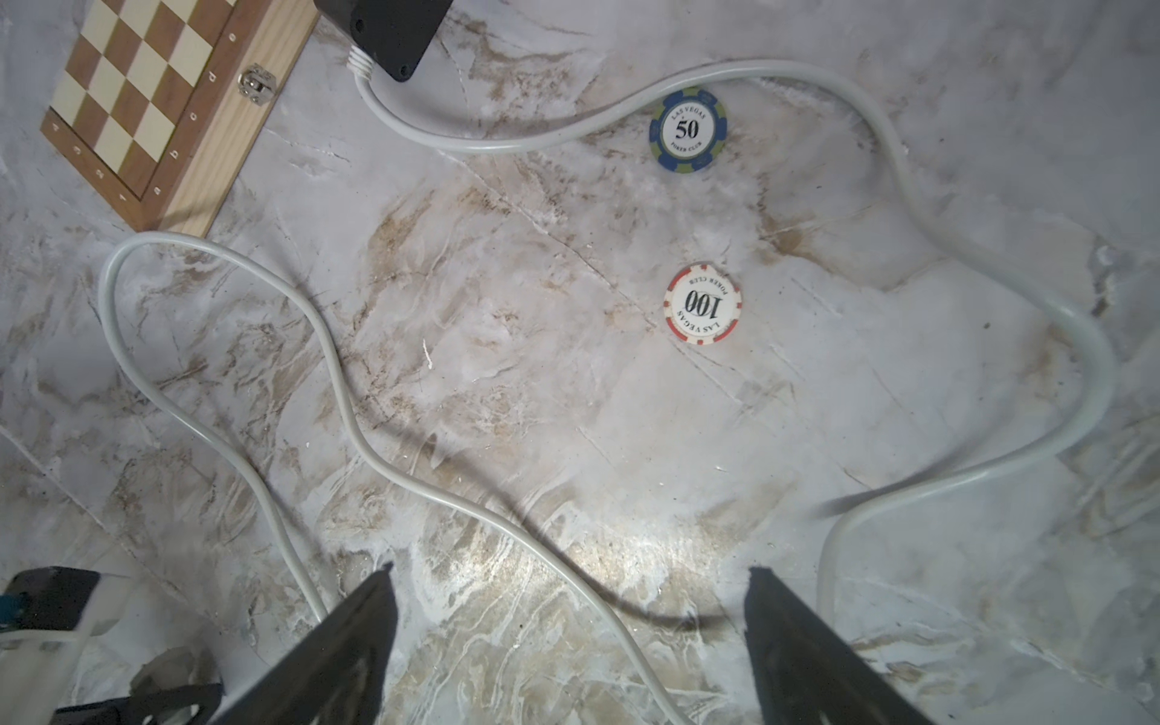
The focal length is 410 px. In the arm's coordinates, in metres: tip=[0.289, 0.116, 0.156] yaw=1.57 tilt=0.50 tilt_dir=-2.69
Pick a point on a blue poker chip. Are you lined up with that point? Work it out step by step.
Blue poker chip: pixel (690, 124)
Going straight down, the gripper lands at: (632, 451)
Gap right in the picture ≈ 0.031 m
Gap up in the picture ≈ 0.165 m
Picture right, in the arm's axes = (cos(yaw), sin(yaw)) = (cos(1.57), sin(1.57)) = (0.001, 1.000)
Picture up, in the arm's axes = (-sin(yaw), cos(yaw)) = (-1.000, 0.001)
Move = gap right × picture right + gap up × picture up = 0.031 × (0.001, 1.000) + 0.165 × (-1.000, 0.001) = (-0.165, 0.031) m
New position = tip + move = (0.289, 0.116) + (-0.165, 0.031) = (0.124, 0.147) m
Distance to move = √((-0.165)² + 0.031²) = 0.168 m
Lined up (within 0.02 m)? 0.168 ≥ 0.02, so no
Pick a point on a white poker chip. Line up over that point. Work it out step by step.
White poker chip: pixel (702, 298)
Going straight down, the gripper lands at: (632, 451)
Gap right in the picture ≈ 0.038 m
Gap up in the picture ≈ 0.080 m
Picture right, in the arm's axes = (cos(yaw), sin(yaw)) = (cos(1.57), sin(1.57)) = (0.001, 1.000)
Picture up, in the arm's axes = (-sin(yaw), cos(yaw)) = (-1.000, 0.001)
Move = gap right × picture right + gap up × picture up = 0.038 × (0.001, 1.000) + 0.080 × (-1.000, 0.001) = (-0.080, 0.038) m
New position = tip + move = (0.289, 0.116) + (-0.080, 0.038) = (0.209, 0.154) m
Distance to move = √((-0.080)² + 0.038²) = 0.089 m
Lined up before moving (within 0.02 m)? 0.089 ≥ 0.02, so no
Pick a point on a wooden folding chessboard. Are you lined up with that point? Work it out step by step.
Wooden folding chessboard: pixel (151, 122)
Going straight down, the gripper lands at: (632, 451)
Gap right in the picture ≈ -0.300 m
Gap up in the picture ≈ 0.187 m
Picture right, in the arm's axes = (cos(yaw), sin(yaw)) = (cos(1.57), sin(1.57)) = (0.001, 1.000)
Picture up, in the arm's axes = (-sin(yaw), cos(yaw)) = (-1.000, 0.001)
Move = gap right × picture right + gap up × picture up = -0.300 × (0.001, 1.000) + 0.187 × (-1.000, 0.001) = (-0.187, -0.300) m
New position = tip + move = (0.289, 0.116) + (-0.187, -0.300) = (0.102, -0.184) m
Distance to move = √((-0.187)² + (-0.300)²) = 0.354 m
Lined up (within 0.02 m)? 0.354 ≥ 0.02, so no
